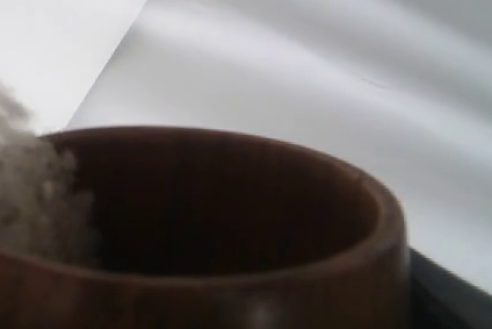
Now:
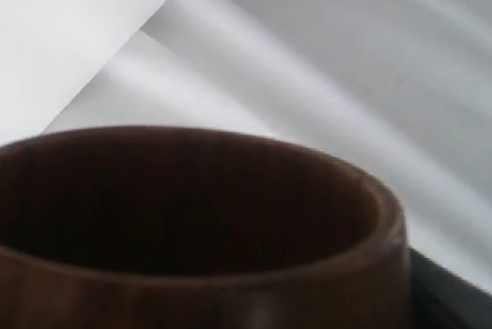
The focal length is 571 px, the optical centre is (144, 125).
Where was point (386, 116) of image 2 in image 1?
[443, 15]
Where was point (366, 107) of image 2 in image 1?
[418, 10]
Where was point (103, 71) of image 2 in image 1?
[134, 27]
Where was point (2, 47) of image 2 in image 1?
[21, 18]
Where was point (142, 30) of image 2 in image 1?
out of view
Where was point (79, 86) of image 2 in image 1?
[113, 47]
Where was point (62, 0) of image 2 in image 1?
out of view
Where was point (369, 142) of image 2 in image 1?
[428, 46]
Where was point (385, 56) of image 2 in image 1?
out of view
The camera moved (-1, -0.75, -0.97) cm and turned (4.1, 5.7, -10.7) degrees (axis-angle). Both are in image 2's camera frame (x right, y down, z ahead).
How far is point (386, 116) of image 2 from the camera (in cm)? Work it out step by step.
Same point in image 1: (443, 15)
Lens distortion: small
With the camera's turn undone = (443, 15) rotated by (-4.1, -5.7, 10.7) degrees = (383, 110)
Disparity in y = 110 - 116 = -6 px, too small to triangulate
Estimated depth: about 76.0 cm
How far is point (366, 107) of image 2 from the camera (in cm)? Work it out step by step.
Same point in image 1: (418, 10)
Lens distortion: small
With the camera's turn undone = (418, 10) rotated by (-4.1, -5.7, 10.7) degrees = (361, 101)
Disparity in y = 101 - 107 = -6 px, too small to triangulate
Estimated depth: about 75.7 cm
